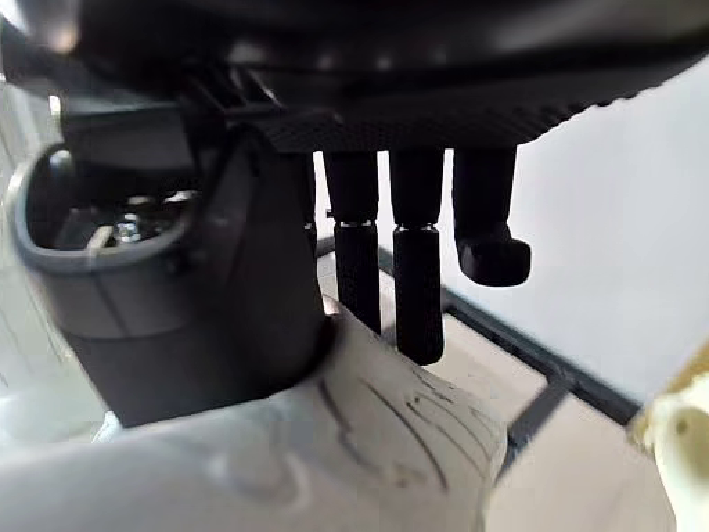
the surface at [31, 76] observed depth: 1.9 in
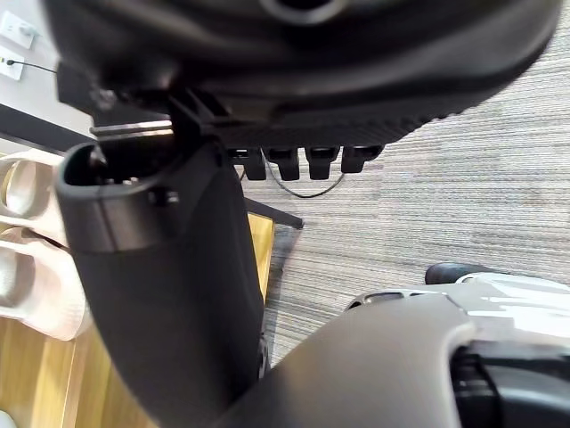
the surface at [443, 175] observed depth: 21.6 in
